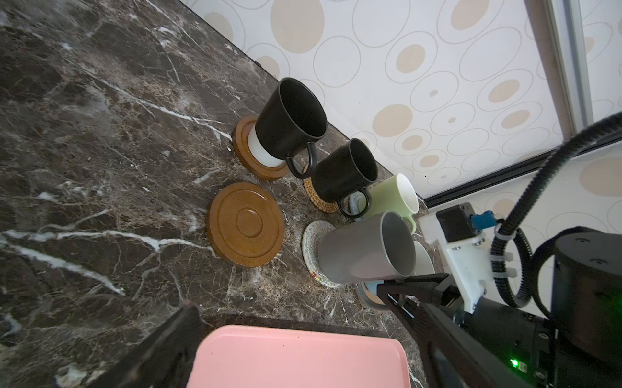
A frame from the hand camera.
Input: Sideways and up-down adjustment to point the claw at the pink tray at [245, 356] in mm? A rough figure will do. Just the number. Count left and up as positive.
Output: (+67, -166)
Input: Forward gap along the gripper's axis between gripper tips and the grey cup in mm? A rough figure will do. Just the number.
Output: 148
Input: Is the target, the grey cup, left or right of where the fingers are?
Output: right
